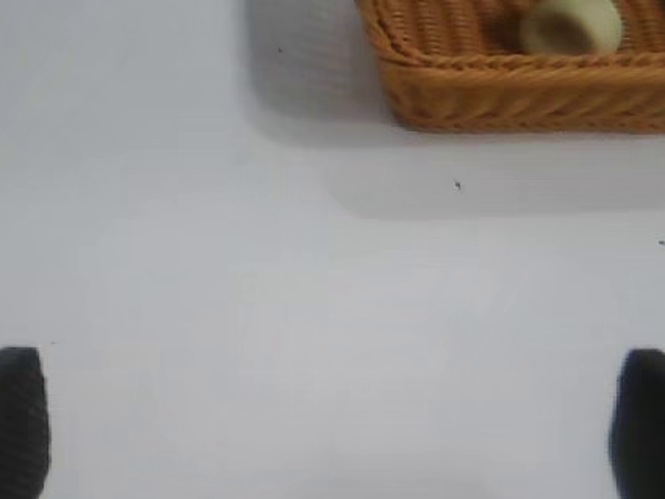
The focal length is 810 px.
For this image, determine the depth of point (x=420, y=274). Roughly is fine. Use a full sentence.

The distance between the lens and point (x=420, y=274) is 43 centimetres.

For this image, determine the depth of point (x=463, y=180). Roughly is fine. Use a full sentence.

The distance between the lens and point (x=463, y=180) is 47 centimetres.

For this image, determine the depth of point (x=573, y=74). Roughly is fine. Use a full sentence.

The distance between the lens and point (x=573, y=74) is 41 centimetres.

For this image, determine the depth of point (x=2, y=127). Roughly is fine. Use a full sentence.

The distance between the lens and point (x=2, y=127) is 46 centimetres.

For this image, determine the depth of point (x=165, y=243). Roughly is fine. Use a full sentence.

The distance between the lens and point (x=165, y=243) is 43 centimetres.

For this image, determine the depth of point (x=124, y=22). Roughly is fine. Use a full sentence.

The distance between the lens and point (x=124, y=22) is 52 centimetres.

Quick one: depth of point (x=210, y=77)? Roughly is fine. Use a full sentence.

Point (x=210, y=77) is at a depth of 50 centimetres.

